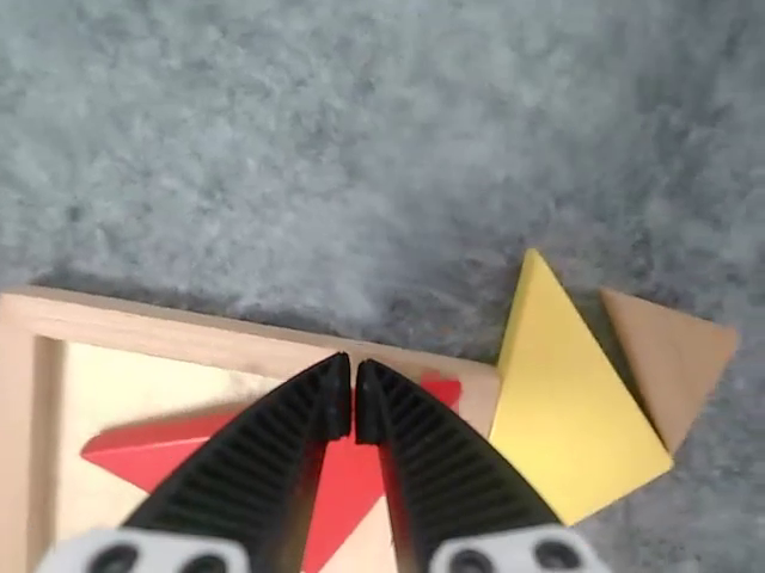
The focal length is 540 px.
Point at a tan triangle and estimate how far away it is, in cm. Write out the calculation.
Location: (669, 356)
Edges: (634, 373), (735, 332)
Span in the image = √((735 − 634)² + (373 − 332)²) = 109 px
True span ≈ 2.7 cm
Distance from the camera = focal length × true span / span in the image = 540 × 2.7 / 109 = 13.4 cm
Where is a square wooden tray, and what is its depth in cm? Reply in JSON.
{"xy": [181, 326], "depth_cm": 13.0}
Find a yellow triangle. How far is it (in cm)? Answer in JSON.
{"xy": [568, 418], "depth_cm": 14.0}
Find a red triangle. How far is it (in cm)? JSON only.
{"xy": [133, 449], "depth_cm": 13.8}
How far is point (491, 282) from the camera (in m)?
0.138
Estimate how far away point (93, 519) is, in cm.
15.1
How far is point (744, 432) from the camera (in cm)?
14.7
